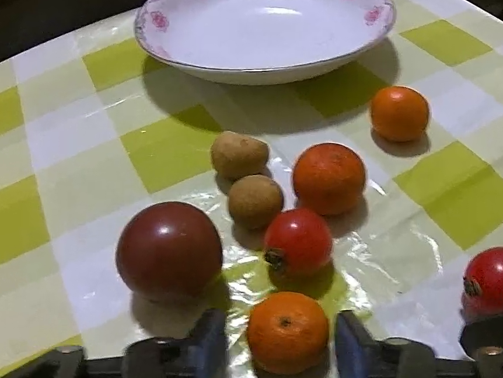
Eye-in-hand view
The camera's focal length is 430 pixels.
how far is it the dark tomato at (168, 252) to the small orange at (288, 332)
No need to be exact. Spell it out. Two inches
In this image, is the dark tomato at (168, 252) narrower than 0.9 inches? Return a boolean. False
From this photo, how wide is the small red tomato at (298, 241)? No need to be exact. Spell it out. One inch
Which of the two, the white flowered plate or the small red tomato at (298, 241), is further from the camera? The white flowered plate
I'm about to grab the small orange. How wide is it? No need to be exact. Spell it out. One inch
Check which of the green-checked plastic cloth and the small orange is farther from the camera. The green-checked plastic cloth
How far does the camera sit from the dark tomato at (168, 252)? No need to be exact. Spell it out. Six inches
